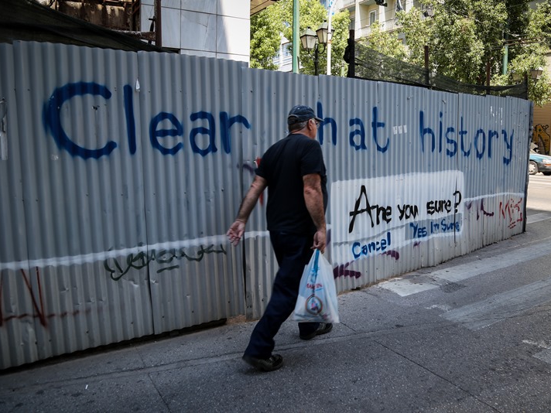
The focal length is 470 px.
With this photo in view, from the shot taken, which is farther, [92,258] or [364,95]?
[364,95]

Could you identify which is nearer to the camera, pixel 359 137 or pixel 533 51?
pixel 359 137

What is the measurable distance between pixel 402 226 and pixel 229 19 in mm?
8187

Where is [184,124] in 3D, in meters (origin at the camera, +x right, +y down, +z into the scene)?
(-0.75, -0.68, 3.93)

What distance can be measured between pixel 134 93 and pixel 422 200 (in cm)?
400

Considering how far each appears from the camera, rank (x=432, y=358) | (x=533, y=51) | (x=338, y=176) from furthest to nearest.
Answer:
(x=533, y=51) → (x=338, y=176) → (x=432, y=358)

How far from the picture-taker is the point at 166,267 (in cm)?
395

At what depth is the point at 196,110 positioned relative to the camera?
3.99 m

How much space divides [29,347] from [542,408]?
11.5 feet

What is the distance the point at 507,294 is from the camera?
17.3ft

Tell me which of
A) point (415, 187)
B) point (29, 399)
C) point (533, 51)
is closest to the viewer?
point (29, 399)

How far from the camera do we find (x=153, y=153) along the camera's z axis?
12.5ft

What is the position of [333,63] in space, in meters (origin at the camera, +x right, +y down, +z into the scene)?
(4.01, -9.98, 32.91)

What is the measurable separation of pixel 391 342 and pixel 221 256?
5.40 feet

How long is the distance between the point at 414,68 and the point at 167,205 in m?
4.08

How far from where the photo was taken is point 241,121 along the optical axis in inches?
167

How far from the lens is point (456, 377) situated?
11.2 ft

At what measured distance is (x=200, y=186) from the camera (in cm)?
406

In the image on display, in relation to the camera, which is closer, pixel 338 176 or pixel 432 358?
pixel 432 358

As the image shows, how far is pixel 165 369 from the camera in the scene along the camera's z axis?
3.53 meters

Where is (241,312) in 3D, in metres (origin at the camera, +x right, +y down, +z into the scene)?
(-0.32, 0.99, 4.42)

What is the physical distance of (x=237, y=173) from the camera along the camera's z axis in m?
4.26

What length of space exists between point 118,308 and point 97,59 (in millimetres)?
1903
